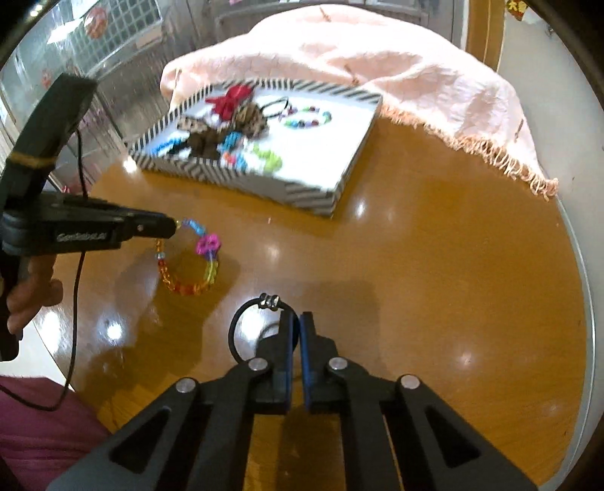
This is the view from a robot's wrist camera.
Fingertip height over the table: 3.5 centimetres
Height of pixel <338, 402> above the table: 8.3 centimetres
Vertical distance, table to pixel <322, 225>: 0.0 centimetres
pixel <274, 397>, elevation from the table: 8.4 centimetres
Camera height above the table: 16.5 centimetres
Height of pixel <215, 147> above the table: 1.6 centimetres
